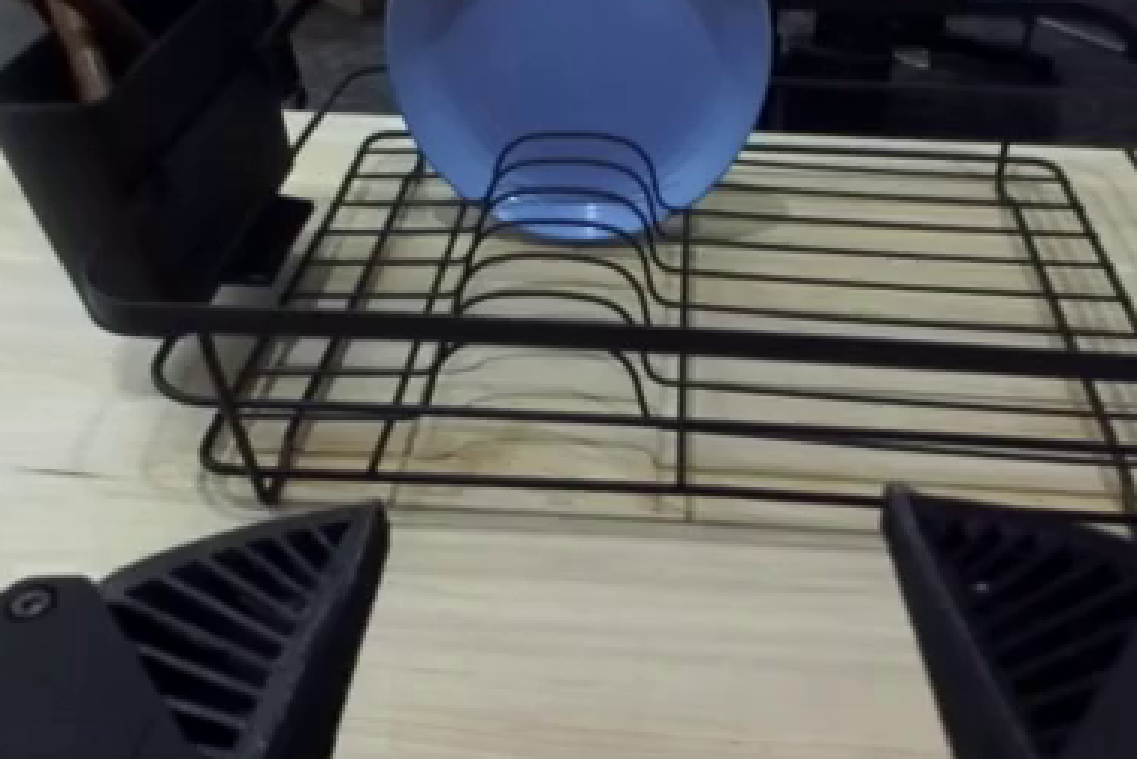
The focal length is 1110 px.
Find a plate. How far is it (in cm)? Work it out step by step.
Pixel: (579, 7)
Endpoints: (388, 61), (769, 61)
Apparent size = 769 - 388 = 381 px
Physical size ≈ 17.5 cm
Distance from the camera = focal length · physical size / apparent size = 1110 · 17.5 / 381 = 51.0 cm
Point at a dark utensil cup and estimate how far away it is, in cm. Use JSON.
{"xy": [155, 164], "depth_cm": 39.7}
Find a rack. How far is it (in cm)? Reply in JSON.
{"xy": [966, 276], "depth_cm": 52.5}
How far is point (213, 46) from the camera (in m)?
0.443
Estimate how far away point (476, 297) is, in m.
0.506
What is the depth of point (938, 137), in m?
2.593
